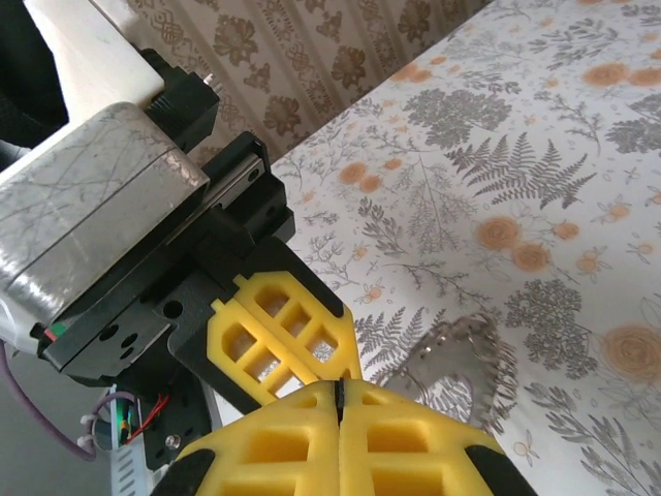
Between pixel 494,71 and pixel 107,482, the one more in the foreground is pixel 107,482.
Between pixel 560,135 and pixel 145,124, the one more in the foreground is pixel 145,124.
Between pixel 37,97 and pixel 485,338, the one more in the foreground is pixel 37,97.
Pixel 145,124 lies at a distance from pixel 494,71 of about 56 cm.
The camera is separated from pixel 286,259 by 14 cm.
